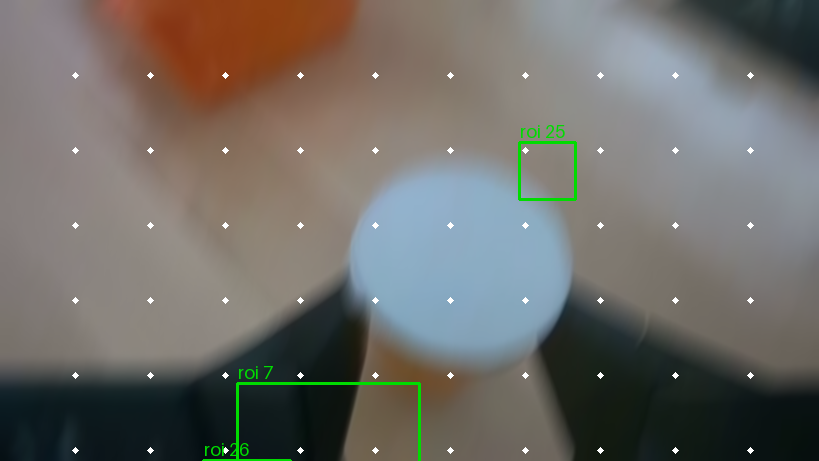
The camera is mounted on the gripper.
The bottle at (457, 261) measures 47 mm across.
